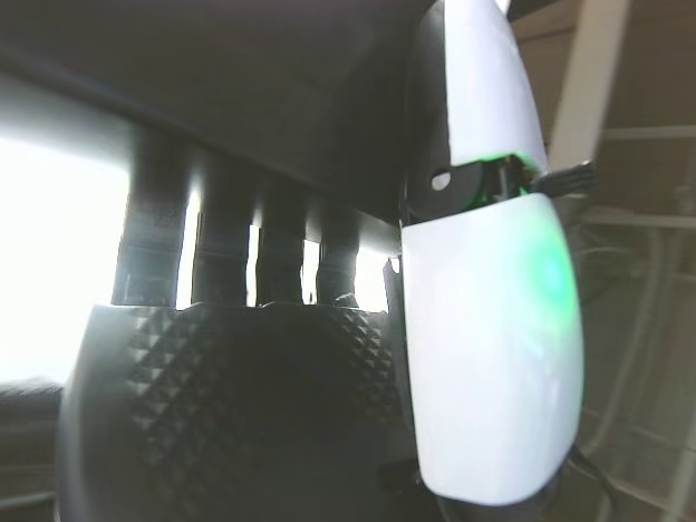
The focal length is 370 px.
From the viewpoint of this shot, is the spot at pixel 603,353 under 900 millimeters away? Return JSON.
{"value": false}
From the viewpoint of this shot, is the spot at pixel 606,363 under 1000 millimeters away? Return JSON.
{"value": false}
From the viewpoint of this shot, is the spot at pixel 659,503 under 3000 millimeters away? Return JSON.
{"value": true}
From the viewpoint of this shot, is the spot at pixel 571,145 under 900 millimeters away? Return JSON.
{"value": false}
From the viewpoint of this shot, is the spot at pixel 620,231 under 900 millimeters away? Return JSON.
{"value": false}
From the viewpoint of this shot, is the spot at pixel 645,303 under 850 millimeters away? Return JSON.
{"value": false}
